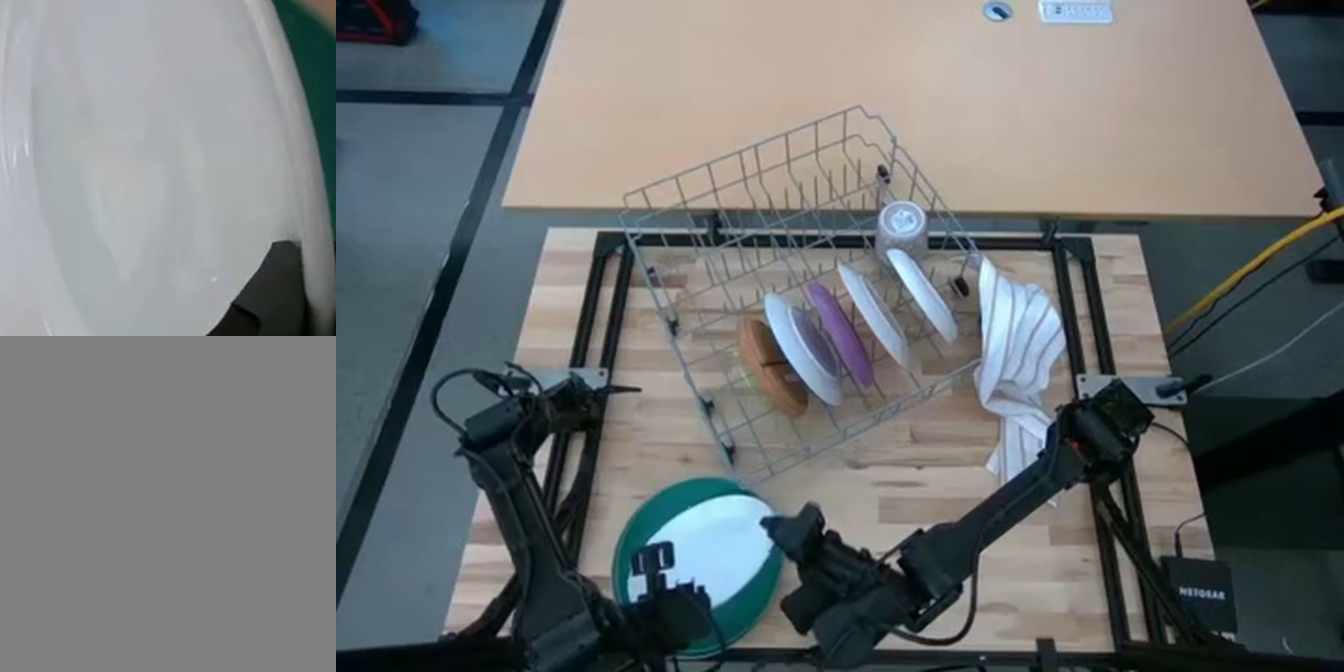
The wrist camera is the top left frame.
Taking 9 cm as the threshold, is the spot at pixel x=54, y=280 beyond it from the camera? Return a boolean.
true

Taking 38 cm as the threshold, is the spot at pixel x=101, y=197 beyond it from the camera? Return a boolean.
false

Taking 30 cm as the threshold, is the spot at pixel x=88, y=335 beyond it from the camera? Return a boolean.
false

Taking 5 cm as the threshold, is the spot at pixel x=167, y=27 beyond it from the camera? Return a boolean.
true

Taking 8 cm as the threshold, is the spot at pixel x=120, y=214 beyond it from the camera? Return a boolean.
true

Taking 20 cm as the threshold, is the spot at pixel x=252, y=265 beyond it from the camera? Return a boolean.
false

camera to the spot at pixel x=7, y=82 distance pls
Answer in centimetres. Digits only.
19.4

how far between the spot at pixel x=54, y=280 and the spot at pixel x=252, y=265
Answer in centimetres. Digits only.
9.5

